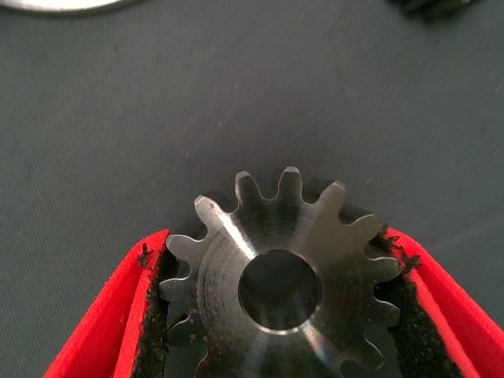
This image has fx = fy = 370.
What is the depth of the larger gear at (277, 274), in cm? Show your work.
Physical size ≈ 4.2 cm
Endpoints: (187, 274), (396, 274)
Size in the image = 396 - 187 = 209 px
Depth = focal length × physical size / size in the image = 370 × 4.2 / 209 = 7.4 cm
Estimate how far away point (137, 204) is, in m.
0.144
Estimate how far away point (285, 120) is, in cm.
14.3
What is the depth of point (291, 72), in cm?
14.1
